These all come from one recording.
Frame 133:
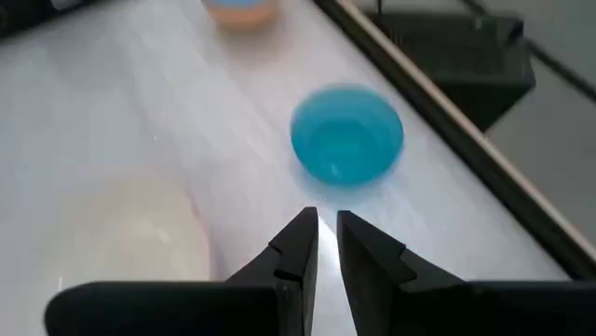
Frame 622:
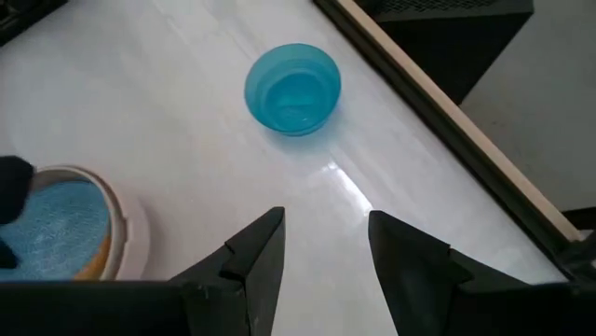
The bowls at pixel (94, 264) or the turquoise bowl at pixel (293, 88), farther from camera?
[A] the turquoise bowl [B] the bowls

A

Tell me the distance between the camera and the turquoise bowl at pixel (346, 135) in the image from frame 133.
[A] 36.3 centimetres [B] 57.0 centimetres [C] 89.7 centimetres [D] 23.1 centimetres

A

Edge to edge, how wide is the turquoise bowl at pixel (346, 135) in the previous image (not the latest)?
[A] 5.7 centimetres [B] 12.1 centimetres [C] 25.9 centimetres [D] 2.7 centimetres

B

